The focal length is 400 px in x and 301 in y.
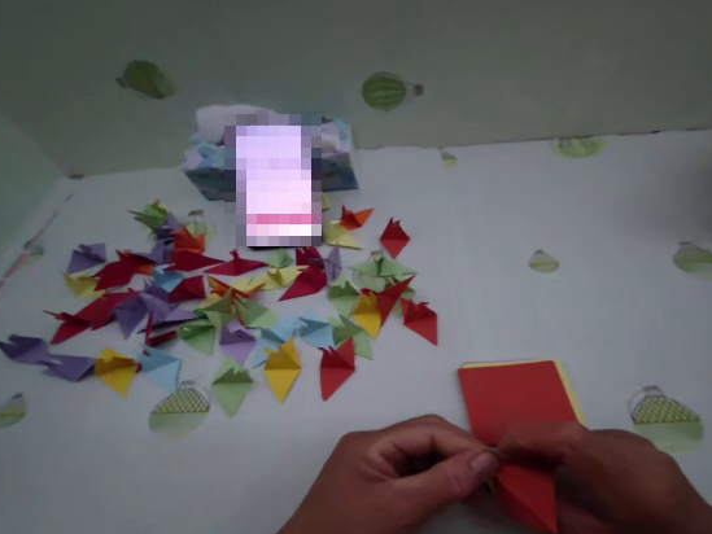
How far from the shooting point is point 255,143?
0.471 m

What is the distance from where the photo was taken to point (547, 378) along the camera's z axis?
26.7 centimetres

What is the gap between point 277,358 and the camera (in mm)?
308

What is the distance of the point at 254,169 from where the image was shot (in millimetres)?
470

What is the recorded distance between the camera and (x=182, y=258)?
0.421 meters

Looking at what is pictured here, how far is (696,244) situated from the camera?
0.350 metres

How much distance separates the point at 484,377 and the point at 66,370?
335mm

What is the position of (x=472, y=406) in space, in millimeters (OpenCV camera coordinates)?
(82, 129, 262)

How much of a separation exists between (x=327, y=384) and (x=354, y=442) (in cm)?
10.0

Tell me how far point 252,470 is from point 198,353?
131 millimetres

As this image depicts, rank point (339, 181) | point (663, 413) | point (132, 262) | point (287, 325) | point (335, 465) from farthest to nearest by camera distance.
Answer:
1. point (339, 181)
2. point (132, 262)
3. point (287, 325)
4. point (663, 413)
5. point (335, 465)

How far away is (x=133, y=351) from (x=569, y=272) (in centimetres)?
38.6

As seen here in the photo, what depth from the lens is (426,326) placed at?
1.047 ft

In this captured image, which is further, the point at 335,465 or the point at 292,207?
the point at 292,207

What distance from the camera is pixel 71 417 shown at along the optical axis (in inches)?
12.24

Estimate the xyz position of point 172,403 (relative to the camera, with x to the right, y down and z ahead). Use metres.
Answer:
(-0.138, 0.139, 0.307)

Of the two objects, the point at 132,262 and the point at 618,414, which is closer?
the point at 618,414

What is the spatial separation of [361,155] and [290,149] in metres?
0.105

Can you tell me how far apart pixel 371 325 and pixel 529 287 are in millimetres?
145

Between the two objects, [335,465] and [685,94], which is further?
[685,94]

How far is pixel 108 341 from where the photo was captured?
0.364 metres

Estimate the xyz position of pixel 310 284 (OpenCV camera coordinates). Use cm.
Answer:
(-4.1, 2.3, 37.6)

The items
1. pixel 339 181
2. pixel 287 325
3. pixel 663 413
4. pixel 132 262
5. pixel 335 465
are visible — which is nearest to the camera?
pixel 335 465
